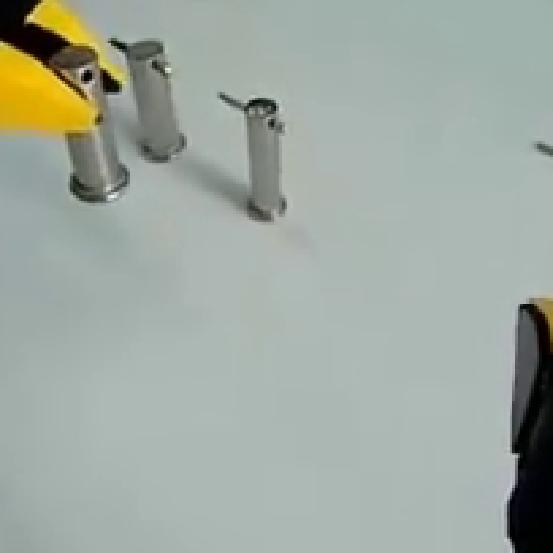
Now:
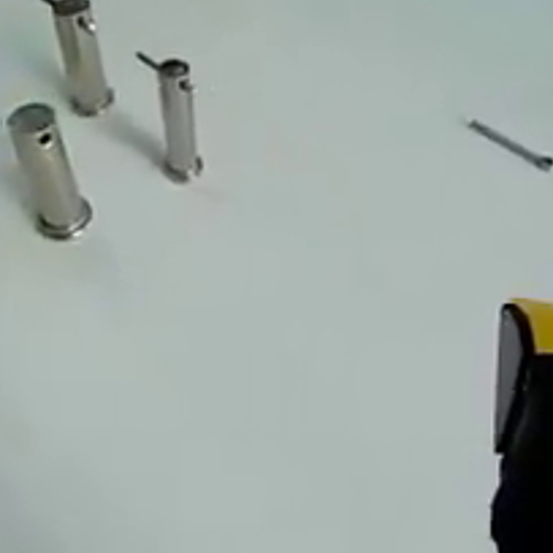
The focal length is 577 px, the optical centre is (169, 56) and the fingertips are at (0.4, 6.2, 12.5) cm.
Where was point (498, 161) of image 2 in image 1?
out of view
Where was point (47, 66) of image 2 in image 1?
[118, 111]
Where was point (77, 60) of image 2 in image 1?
[148, 105]
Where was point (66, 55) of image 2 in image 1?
[138, 100]
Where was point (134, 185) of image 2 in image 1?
[214, 226]
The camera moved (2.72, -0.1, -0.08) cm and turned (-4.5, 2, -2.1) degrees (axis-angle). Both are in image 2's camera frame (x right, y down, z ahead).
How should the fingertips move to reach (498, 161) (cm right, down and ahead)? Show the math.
In image 1: out of view, so can't triangulate
Estimated depth ≈ 25.5 cm
Right of the camera ≈ 16.6 cm
Down from the camera ≈ 5.3 cm
Offset = (right, down, depth) - fingertips = (16.6, 5.3, 25.5) - (0.4, 6.2, 12.5) = (16.2, -0.9, 13.0) cm
If I closed now, would that point be between the fingertips? no
